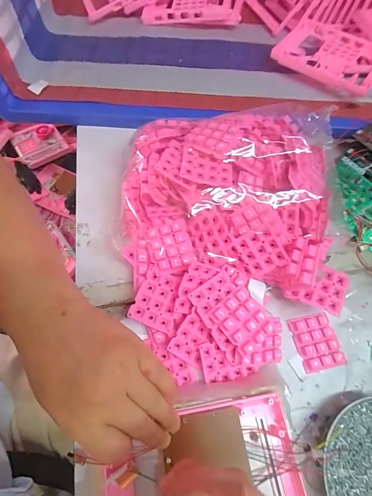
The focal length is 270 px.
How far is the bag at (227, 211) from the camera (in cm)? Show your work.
Endpoints: (122, 199), (329, 199)
Real size ~ 24.4 cm
Size in the image = 329 - 122 = 207 px
Depth = focal length * real size / size in the image = 270 * 24.4 / 207 = 31.8 cm
